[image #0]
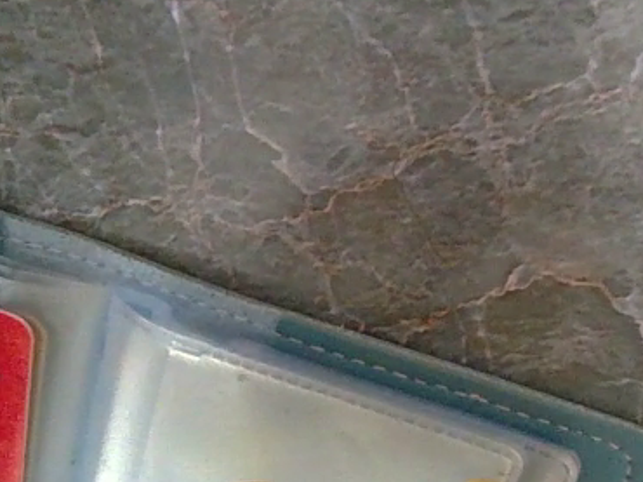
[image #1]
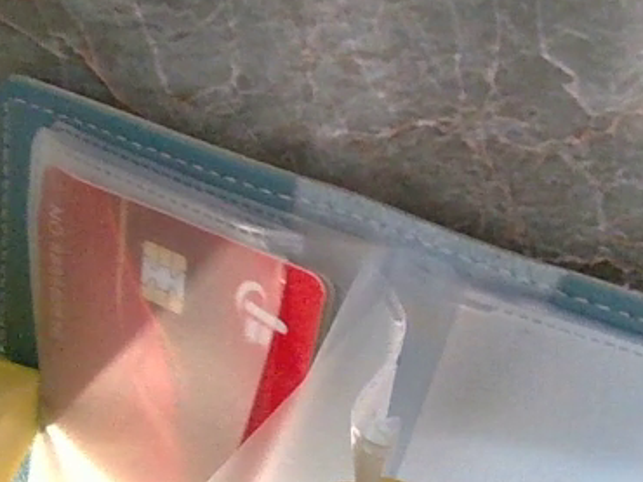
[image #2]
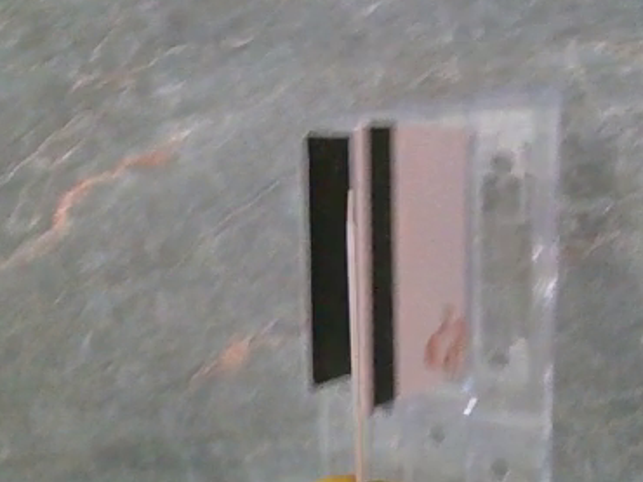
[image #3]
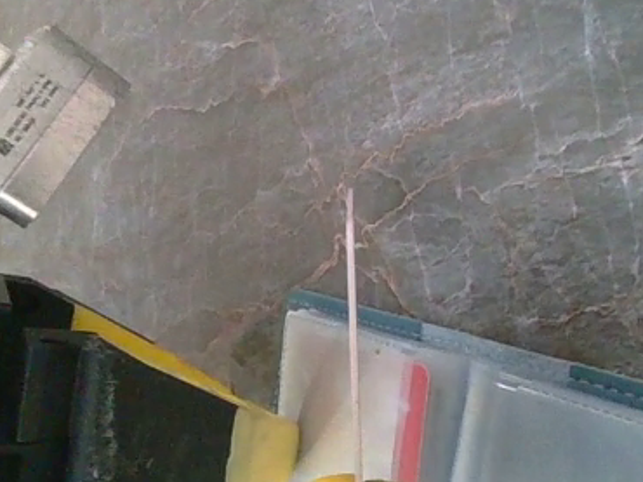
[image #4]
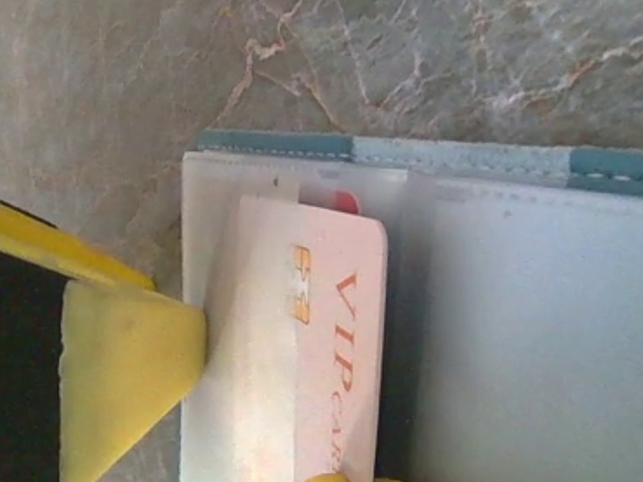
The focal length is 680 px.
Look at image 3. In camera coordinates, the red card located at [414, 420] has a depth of 160 millimetres.
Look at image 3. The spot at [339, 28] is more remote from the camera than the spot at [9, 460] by 68 millimetres.
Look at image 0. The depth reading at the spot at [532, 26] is 81 millimetres.
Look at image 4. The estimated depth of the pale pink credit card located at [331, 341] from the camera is 100 millimetres.
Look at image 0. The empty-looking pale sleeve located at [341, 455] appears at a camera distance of 104 millimetres.
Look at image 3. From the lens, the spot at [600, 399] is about 128 millimetres away.
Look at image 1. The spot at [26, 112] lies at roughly 125 millimetres from the camera.
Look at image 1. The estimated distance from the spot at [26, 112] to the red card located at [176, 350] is 50 millimetres.
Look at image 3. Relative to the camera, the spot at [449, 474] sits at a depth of 155 millimetres.
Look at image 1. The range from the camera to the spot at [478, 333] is 113 millimetres.
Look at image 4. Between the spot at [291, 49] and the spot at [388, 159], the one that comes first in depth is the spot at [388, 159].
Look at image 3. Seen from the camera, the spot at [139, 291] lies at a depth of 299 millimetres.
